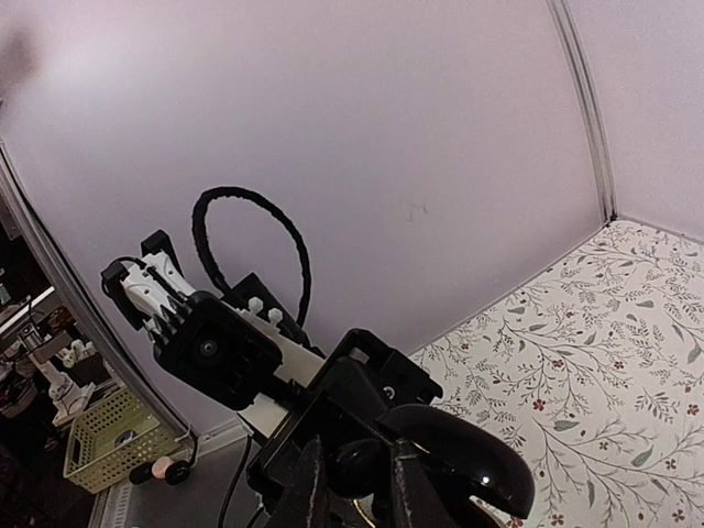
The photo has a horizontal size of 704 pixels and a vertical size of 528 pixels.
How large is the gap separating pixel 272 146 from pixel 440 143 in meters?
0.276

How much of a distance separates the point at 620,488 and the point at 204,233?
44.7 cm

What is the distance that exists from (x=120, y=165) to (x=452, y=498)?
57.6 centimetres

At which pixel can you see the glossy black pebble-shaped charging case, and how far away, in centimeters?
(475, 464), 8.0 centimeters

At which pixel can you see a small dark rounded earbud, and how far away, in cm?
(358, 464), 7.9 cm

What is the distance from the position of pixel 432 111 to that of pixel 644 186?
474 mm

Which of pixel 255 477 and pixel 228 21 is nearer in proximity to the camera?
pixel 255 477

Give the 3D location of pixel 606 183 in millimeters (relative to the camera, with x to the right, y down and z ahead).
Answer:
(565, -174, 694)

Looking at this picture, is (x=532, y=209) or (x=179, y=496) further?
(x=532, y=209)

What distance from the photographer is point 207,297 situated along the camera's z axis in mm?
138

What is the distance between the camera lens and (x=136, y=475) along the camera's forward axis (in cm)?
56.5

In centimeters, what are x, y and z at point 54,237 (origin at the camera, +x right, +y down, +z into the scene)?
(-47.8, -3.9, 46.7)

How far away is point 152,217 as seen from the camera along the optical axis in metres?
0.510

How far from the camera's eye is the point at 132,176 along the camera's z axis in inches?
19.03

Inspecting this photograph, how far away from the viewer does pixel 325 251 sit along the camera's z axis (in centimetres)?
60.1

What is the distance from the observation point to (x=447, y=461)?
0.275 feet

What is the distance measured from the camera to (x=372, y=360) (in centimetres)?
18.7

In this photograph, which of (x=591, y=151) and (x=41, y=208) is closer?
(x=41, y=208)

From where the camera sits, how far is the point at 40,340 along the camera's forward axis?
564 millimetres
